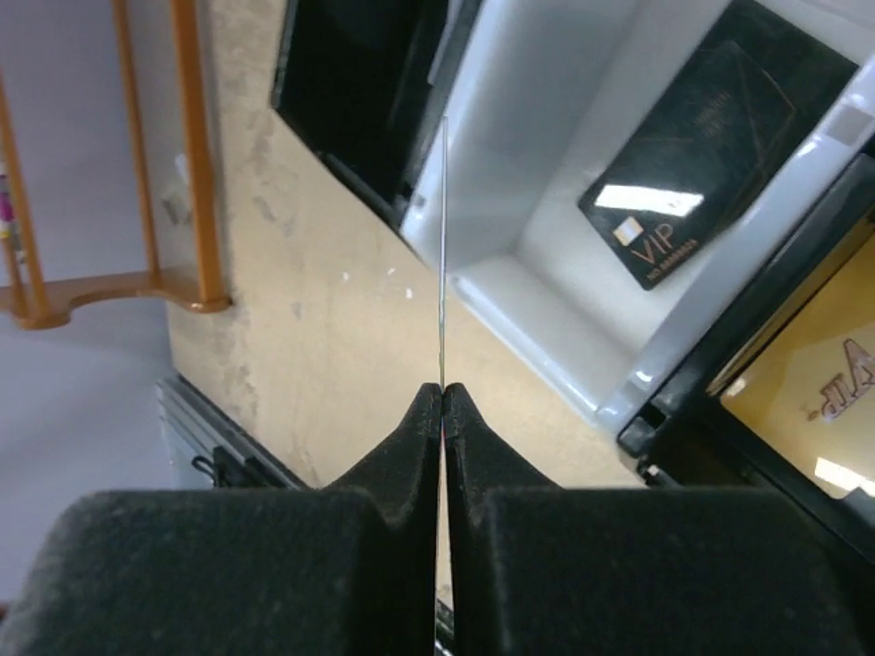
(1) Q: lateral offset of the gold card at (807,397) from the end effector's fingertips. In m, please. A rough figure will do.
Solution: right by 0.14 meters
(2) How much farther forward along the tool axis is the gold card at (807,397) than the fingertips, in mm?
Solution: 25 millimeters
